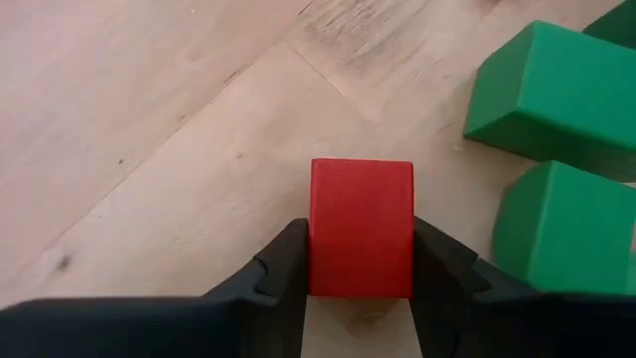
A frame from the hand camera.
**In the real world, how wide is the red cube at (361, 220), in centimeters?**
2.8 centimeters

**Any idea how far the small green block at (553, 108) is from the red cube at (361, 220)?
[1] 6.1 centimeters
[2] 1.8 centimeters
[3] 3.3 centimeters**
1

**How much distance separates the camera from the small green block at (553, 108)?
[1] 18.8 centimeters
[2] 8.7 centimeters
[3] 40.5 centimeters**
2

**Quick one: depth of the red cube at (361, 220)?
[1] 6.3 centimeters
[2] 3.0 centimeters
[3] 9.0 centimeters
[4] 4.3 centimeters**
3

